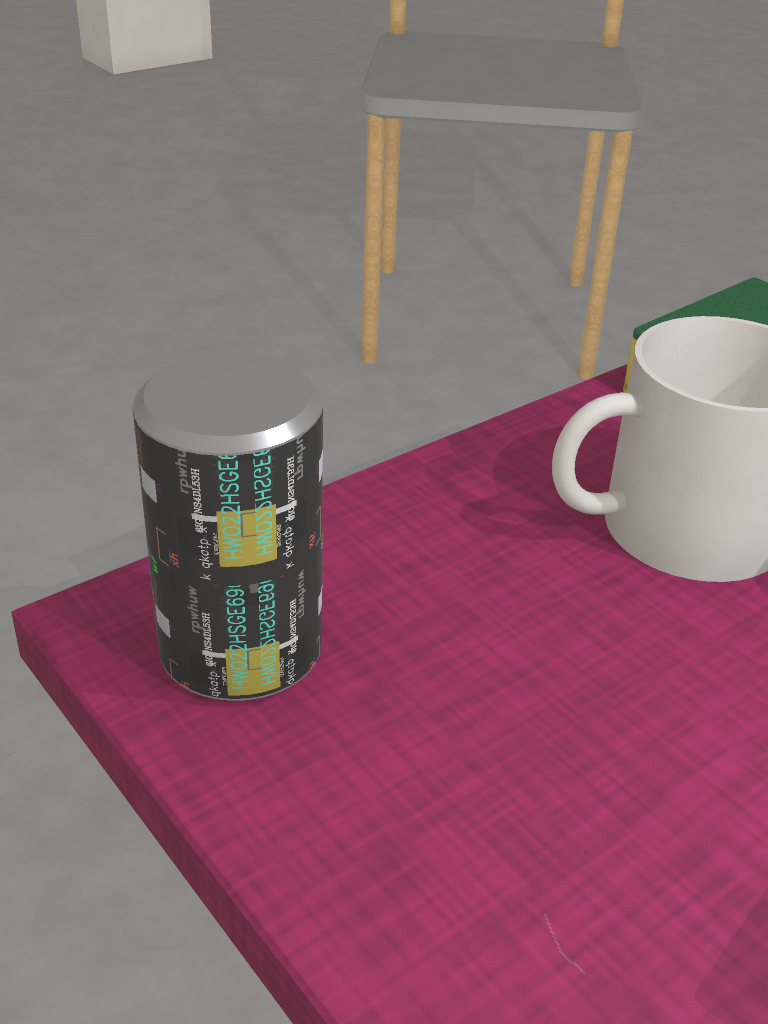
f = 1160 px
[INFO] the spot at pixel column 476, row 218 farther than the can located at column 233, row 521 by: 220.0 centimetres
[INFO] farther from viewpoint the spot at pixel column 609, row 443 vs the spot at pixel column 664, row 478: the spot at pixel column 609, row 443
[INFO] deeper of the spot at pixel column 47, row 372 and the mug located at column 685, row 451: the spot at pixel column 47, row 372
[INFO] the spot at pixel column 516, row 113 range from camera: 175.8 centimetres
